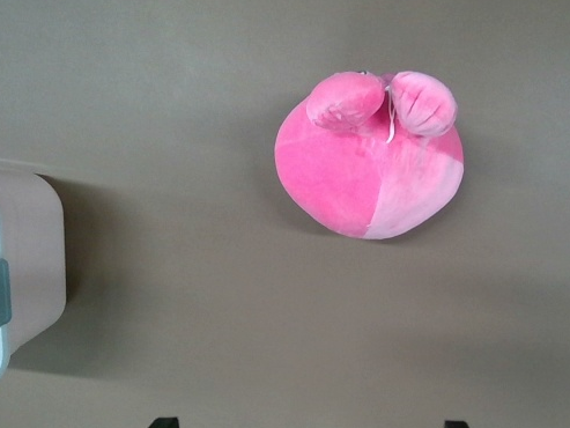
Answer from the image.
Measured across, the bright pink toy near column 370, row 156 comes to 17.9 centimeters.
